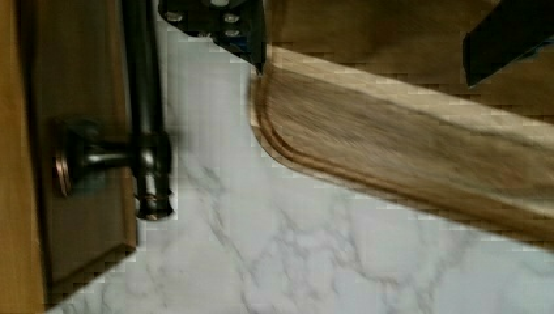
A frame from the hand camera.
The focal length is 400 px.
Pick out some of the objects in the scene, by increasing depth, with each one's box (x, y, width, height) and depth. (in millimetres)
1. wooden cabinet door: [0, 0, 136, 313]; 254 mm
2. dark metal handle: [56, 0, 116, 220]; 254 mm

